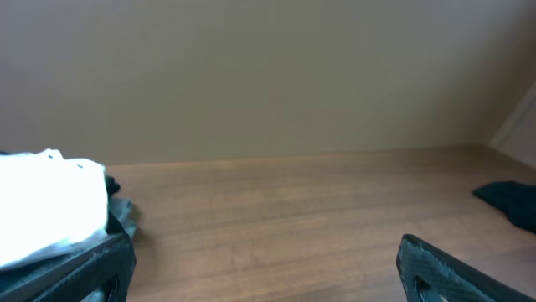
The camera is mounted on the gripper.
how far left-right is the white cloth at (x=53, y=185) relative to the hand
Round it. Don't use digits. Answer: Left by twenty-six centimetres
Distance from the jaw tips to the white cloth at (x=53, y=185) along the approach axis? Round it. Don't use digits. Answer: Twenty centimetres
